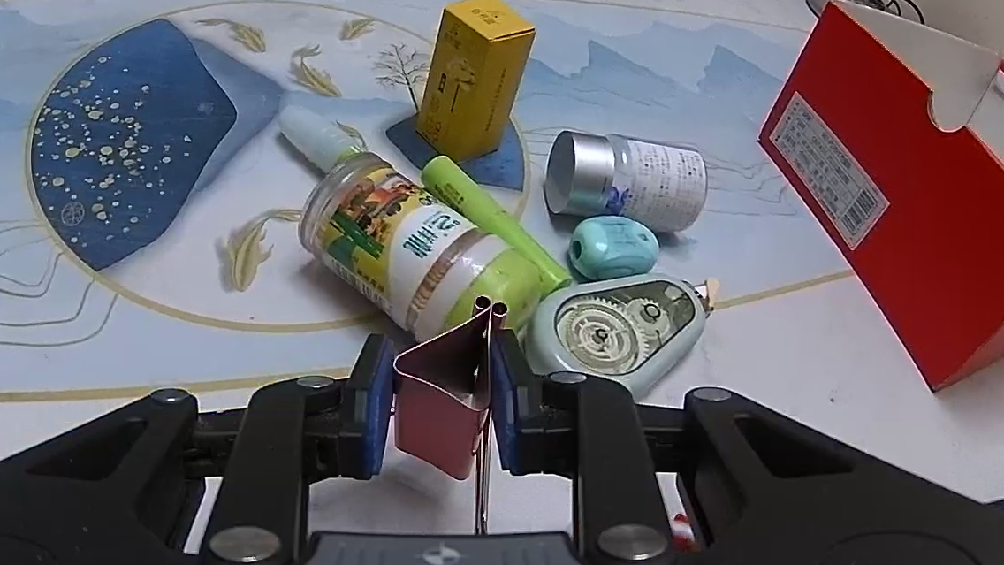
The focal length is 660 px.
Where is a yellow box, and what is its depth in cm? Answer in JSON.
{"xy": [482, 41], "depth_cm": 28.1}
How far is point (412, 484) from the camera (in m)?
0.198
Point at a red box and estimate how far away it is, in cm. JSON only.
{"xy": [924, 154], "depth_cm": 28.1}
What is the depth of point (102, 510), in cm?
6.0
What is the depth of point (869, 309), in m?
0.306
